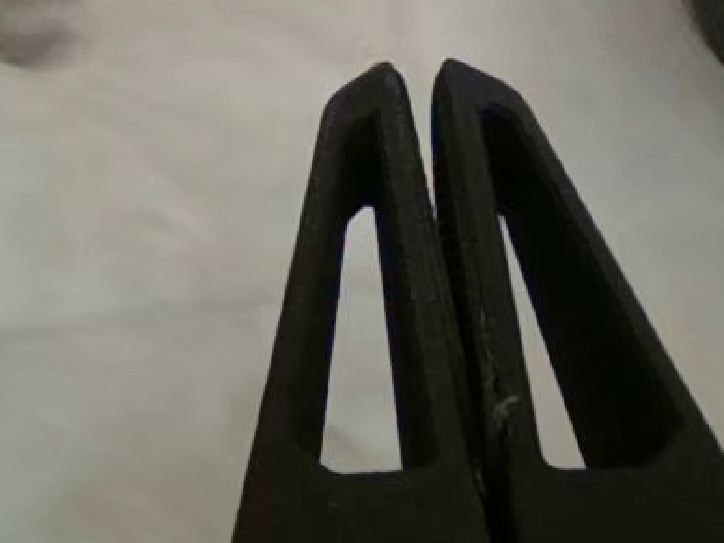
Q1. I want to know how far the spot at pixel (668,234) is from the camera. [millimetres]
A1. 735 mm

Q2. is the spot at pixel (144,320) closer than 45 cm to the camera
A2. Nope

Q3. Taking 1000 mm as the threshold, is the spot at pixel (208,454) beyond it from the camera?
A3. Nope

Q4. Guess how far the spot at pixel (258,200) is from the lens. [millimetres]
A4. 712 mm

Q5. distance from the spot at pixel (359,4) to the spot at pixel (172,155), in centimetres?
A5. 14.4 cm

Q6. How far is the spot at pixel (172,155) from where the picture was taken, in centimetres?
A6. 70.4 cm

